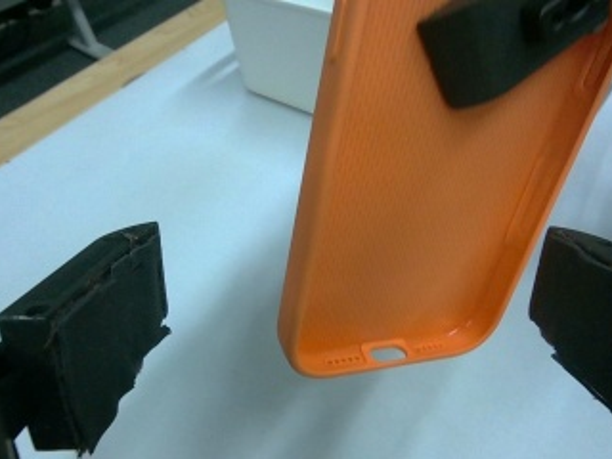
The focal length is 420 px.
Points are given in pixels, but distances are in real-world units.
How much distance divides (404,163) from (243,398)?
0.162m

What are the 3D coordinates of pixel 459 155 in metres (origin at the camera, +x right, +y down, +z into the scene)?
(0.041, -0.019, 0.109)

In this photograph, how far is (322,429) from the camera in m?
0.203

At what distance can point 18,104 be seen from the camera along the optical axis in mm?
1453

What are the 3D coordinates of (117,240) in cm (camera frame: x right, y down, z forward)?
(-3.7, 0.2, 8.2)

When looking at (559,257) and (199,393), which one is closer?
(559,257)

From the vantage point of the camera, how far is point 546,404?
0.674 feet

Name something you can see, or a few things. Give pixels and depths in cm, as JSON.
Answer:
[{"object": "orange phone case", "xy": [440, 192], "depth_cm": 11.4}]

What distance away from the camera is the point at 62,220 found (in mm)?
295

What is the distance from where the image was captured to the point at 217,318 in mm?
243

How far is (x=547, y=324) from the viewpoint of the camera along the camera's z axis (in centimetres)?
8.9

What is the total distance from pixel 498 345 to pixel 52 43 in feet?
6.637

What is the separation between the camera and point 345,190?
0.103 meters

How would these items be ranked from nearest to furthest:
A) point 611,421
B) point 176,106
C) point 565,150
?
point 565,150
point 611,421
point 176,106

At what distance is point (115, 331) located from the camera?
7.3 centimetres

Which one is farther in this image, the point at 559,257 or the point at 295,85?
the point at 295,85

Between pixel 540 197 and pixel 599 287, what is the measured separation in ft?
0.174

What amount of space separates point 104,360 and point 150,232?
1.09 inches
